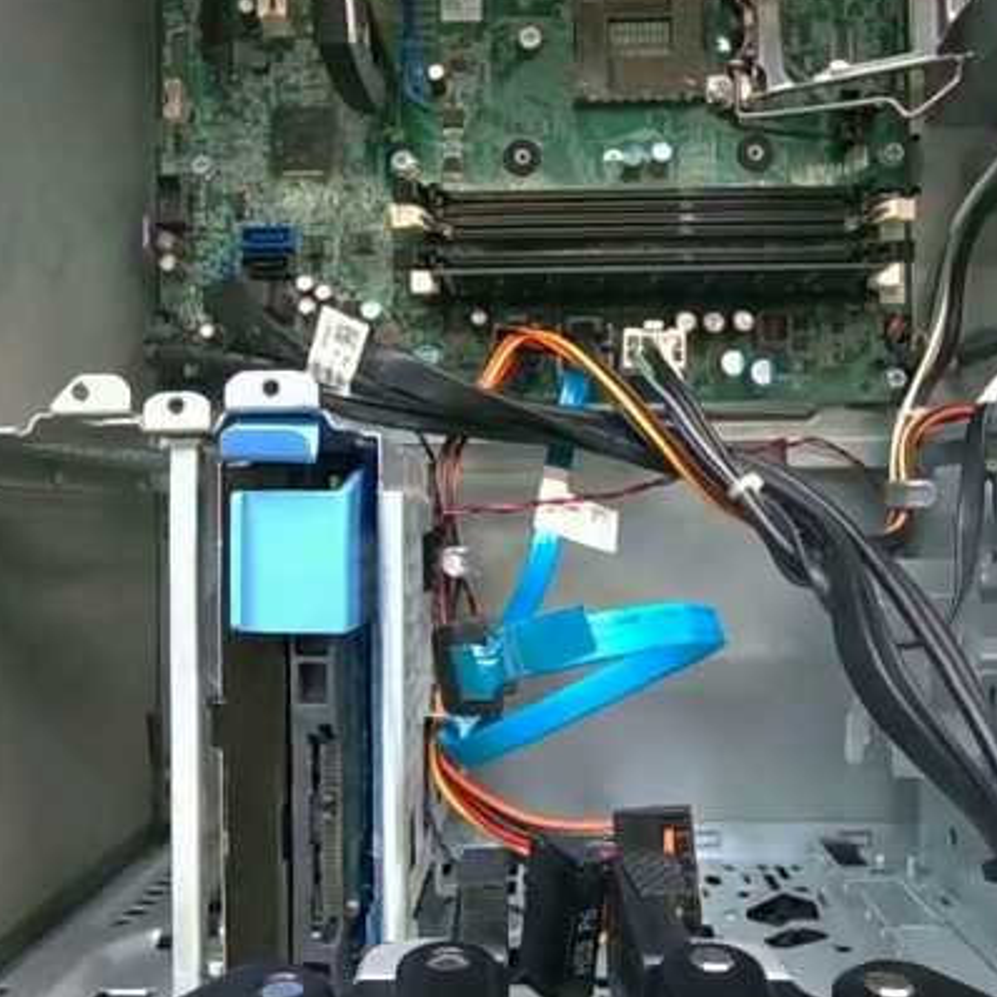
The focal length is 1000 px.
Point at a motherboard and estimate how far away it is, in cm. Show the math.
Pixel: (449, 126)
Opposite edges: (161, 157), (910, 157)
Span in the image = 910 - 161 = 749 px
True span ~ 24.2 cm
Distance from the camera = focal length * true span / span in the image = 1000 * 24.2 / 749 = 32.3 cm
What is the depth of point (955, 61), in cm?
28.9
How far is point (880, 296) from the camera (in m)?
0.32
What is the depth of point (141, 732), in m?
0.32
